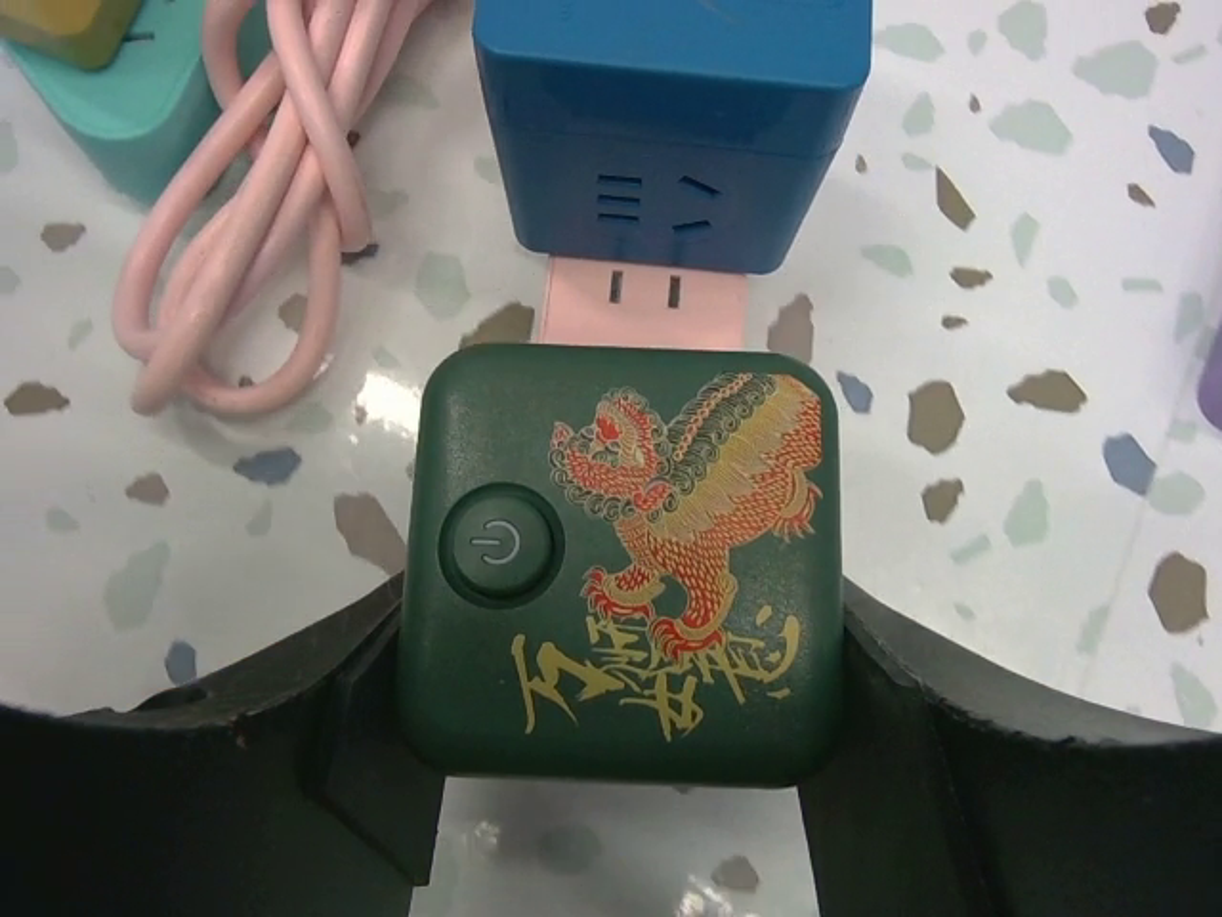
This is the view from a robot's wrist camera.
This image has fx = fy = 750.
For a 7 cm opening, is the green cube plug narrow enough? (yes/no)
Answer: yes
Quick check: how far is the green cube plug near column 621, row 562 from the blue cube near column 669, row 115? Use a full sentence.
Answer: In the real scene, the green cube plug and the blue cube are separated by 7.2 cm, point to point.
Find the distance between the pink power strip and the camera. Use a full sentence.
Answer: From the lens, the pink power strip is about 16.4 cm away.
